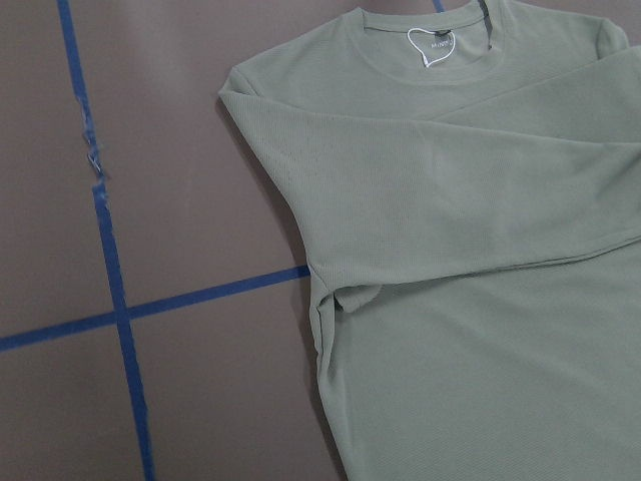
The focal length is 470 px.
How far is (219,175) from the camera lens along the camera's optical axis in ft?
1.353

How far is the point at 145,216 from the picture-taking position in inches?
15.18

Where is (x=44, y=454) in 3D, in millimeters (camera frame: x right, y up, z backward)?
(-188, -144, -315)

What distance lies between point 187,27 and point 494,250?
368 millimetres

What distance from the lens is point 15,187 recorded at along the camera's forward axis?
37.0 centimetres

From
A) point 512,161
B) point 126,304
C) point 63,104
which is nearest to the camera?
point 126,304

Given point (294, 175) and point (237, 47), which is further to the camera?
point (237, 47)

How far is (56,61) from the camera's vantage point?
414 mm

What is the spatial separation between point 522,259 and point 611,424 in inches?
6.51

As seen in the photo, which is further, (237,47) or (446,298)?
(237,47)

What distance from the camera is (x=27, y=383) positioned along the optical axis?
0.327 meters

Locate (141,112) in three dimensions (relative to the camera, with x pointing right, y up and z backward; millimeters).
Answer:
(-160, 116, -416)

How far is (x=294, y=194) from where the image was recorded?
418 millimetres

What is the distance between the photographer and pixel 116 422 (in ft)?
1.087

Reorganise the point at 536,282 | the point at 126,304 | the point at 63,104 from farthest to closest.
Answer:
1. the point at 536,282
2. the point at 63,104
3. the point at 126,304

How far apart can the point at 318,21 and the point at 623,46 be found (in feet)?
1.311

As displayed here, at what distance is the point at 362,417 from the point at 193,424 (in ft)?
0.425

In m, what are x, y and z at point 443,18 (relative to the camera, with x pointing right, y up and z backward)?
(0.141, 0.260, -0.538)

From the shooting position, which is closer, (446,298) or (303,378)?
(303,378)

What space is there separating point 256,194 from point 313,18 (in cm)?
21.8

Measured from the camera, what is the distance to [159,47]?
17.41 inches

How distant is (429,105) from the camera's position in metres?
0.490

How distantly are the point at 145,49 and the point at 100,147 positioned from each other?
111 millimetres
